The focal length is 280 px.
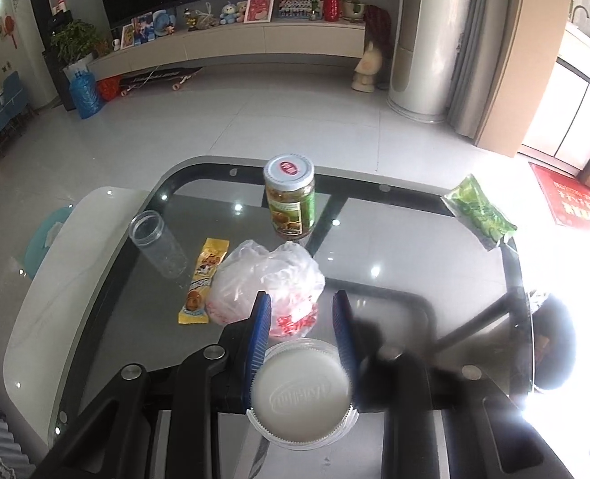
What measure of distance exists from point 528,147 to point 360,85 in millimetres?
1144

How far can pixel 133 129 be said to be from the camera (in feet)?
5.049

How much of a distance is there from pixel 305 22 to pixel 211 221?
57.75 inches

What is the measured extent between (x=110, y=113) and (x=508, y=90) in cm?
277.4

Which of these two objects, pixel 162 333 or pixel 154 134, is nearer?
pixel 162 333

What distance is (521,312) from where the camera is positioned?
0.310 m

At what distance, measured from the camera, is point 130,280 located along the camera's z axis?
0.416 meters

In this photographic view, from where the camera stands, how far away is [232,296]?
27.6 cm

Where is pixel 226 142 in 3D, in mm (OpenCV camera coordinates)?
(-349, -491, 1311)

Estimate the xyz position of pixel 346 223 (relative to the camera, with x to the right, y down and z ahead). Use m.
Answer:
(0.086, -0.027, 0.454)

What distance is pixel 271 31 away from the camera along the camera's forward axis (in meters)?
1.308

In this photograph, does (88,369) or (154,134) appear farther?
(154,134)

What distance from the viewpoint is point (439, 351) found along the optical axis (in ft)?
1.053

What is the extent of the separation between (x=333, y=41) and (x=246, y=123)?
0.718 meters

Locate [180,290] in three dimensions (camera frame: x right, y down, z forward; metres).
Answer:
(-0.182, 0.081, 0.407)

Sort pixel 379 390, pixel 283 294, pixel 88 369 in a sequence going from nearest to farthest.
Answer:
pixel 379 390 → pixel 283 294 → pixel 88 369

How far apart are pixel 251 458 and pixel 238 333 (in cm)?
30.7

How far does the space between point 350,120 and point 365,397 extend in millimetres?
1477

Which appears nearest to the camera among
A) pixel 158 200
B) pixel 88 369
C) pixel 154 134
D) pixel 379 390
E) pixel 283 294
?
pixel 379 390

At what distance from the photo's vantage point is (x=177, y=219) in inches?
19.11

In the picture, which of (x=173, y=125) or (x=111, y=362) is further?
(x=173, y=125)

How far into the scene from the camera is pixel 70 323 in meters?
0.377

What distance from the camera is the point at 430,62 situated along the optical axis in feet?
3.482
